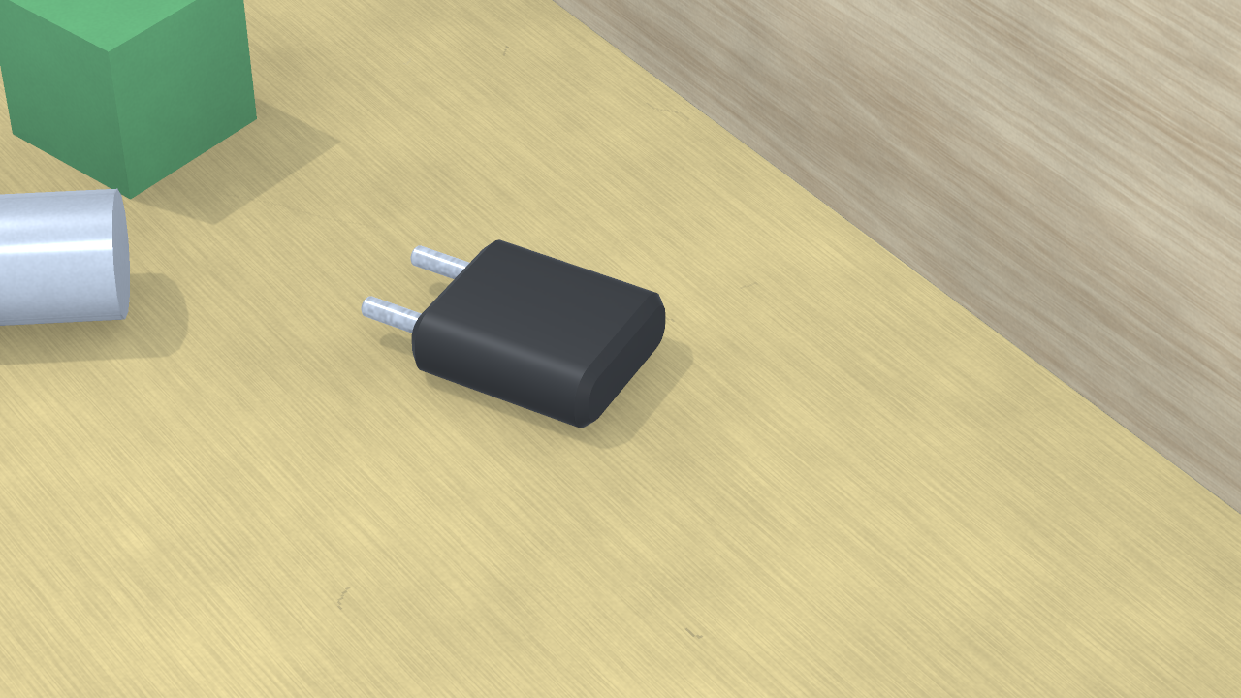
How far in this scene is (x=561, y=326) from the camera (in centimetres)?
56.1

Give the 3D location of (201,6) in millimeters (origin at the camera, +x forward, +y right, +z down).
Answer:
(610, -91, -74)

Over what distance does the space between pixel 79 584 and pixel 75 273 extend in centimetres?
7.3

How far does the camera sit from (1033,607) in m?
0.521

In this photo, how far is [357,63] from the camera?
658 mm

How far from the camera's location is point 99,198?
57.5cm

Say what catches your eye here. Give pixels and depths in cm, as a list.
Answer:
- charger [530, 330]: 56.0 cm

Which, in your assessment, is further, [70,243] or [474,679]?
[70,243]

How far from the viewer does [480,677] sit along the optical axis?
0.508m

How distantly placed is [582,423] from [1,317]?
122 mm

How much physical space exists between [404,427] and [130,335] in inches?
2.56

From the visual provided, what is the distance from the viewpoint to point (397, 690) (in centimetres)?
50.6

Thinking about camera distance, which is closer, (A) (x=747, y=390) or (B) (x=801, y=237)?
(A) (x=747, y=390)

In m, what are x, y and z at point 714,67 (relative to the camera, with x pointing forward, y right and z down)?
(0.681, 0.023, -0.068)

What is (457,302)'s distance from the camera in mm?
567

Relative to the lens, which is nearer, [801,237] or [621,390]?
[621,390]

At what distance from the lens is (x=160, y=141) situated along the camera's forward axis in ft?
2.028

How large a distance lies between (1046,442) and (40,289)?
204mm
